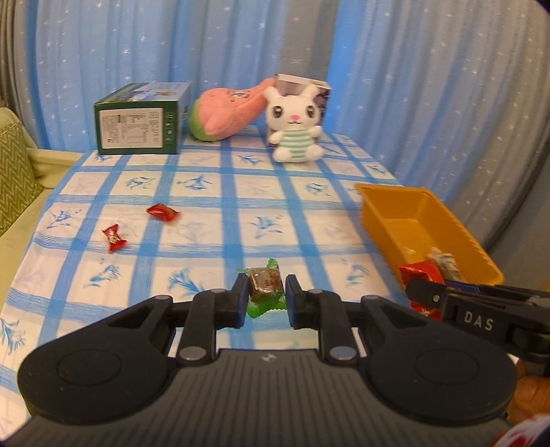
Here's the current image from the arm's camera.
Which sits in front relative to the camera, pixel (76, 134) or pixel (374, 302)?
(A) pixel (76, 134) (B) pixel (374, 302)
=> (B)
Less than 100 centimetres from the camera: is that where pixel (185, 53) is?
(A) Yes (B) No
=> (A)
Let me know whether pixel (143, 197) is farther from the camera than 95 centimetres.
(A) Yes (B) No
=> (B)
